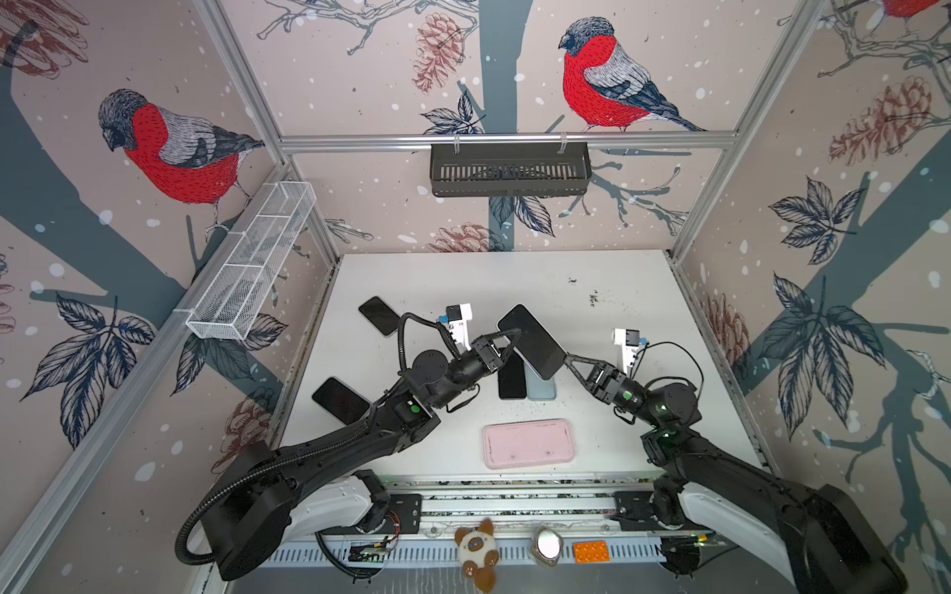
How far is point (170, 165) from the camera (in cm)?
66.3
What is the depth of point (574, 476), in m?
0.810
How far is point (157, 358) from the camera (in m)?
0.585
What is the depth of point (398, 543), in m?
0.712
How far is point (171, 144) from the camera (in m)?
0.666
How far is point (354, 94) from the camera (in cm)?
90.0
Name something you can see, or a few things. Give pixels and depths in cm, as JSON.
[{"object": "pink phone case", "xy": [542, 442], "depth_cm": 80.8}, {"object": "black phone", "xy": [338, 393], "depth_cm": 92.4}, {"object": "brown white plush toy", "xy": [479, 556], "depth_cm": 67.3}, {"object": "orange block", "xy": [585, 552], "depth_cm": 69.4}]
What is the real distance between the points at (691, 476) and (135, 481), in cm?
90.5
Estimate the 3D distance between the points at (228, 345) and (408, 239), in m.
0.621
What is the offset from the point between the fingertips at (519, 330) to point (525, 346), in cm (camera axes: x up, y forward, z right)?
-3.0, 0.5, 1.3
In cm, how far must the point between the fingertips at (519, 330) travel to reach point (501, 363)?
8.0
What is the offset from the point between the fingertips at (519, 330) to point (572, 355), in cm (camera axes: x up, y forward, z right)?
-4.8, 0.8, 10.4
